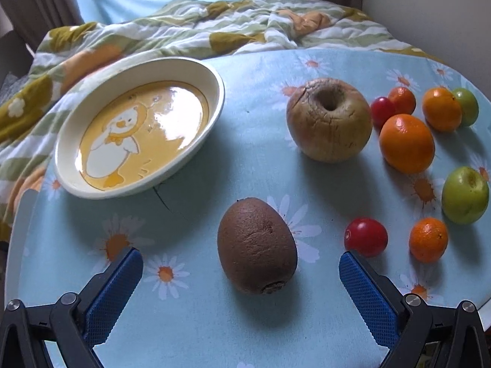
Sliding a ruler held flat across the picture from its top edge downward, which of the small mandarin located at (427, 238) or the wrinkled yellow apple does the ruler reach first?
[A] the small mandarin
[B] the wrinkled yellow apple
[B] the wrinkled yellow apple
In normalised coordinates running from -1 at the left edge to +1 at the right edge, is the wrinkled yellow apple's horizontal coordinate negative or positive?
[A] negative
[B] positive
[B] positive
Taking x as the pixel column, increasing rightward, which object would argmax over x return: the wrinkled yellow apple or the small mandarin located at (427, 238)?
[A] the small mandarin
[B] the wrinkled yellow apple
[A] the small mandarin
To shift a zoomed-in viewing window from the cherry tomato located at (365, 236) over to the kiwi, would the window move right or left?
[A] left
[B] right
[A] left
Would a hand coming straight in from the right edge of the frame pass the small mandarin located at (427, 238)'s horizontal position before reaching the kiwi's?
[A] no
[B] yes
[B] yes
